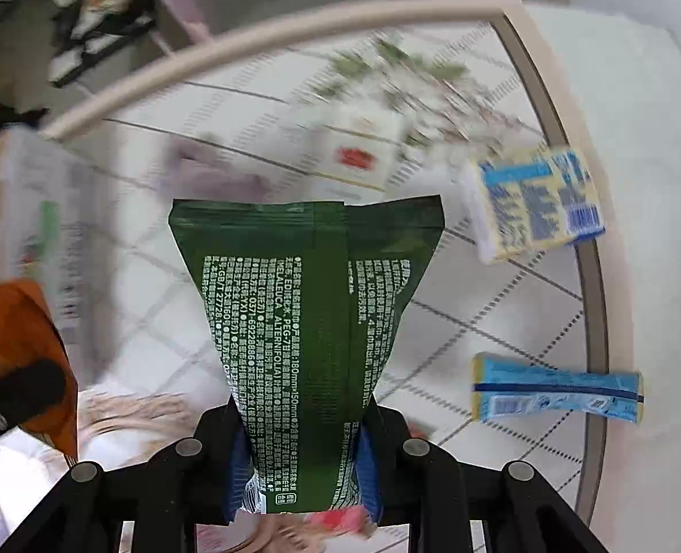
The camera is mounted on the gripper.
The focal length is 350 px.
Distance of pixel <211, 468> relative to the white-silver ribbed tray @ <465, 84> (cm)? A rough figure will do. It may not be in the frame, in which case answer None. None
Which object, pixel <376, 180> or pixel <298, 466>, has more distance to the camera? Pixel <376, 180>.
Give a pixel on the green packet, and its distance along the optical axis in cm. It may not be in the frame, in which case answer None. <304, 325>, 9 cm
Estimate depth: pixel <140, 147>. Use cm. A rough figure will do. Approximately 26 cm.
